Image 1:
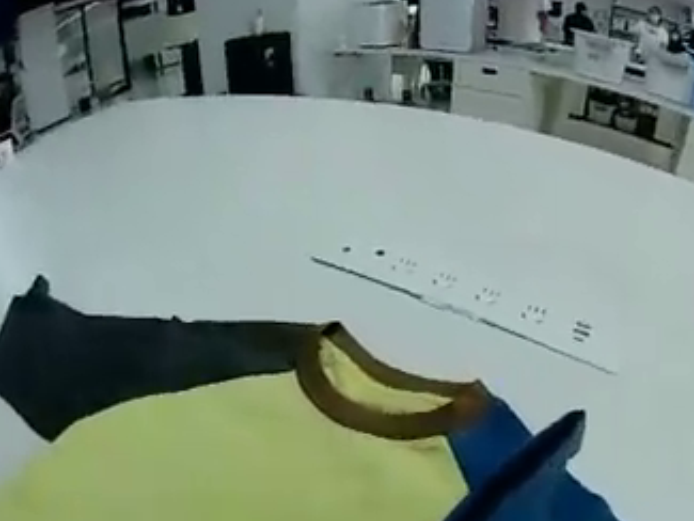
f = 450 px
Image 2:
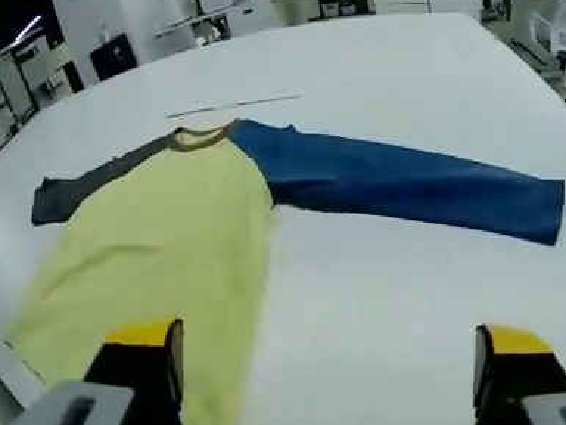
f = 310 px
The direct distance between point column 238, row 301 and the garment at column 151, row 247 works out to 14 cm.
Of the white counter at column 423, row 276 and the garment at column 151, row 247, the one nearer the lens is the white counter.
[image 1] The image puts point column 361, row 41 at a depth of 239 cm.
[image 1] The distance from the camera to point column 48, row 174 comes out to 90 cm.
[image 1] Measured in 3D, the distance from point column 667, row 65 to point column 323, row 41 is 192 cm.
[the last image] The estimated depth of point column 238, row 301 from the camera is 25 cm.
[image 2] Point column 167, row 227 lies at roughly 34 cm from the camera.
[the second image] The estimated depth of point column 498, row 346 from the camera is 8 cm.
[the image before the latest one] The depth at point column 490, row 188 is 57 cm.
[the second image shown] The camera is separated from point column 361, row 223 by 28 cm.
